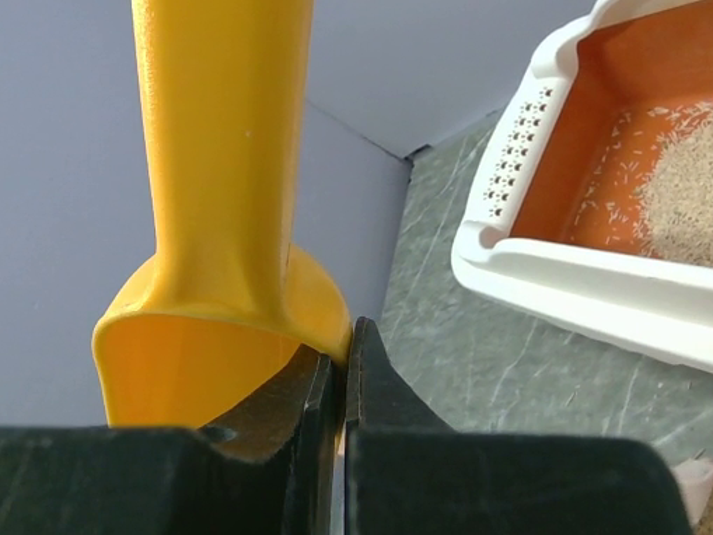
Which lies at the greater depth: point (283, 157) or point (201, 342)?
Point (201, 342)
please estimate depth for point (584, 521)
30 mm
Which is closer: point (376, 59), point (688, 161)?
Point (688, 161)
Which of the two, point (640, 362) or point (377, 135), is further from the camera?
Point (377, 135)
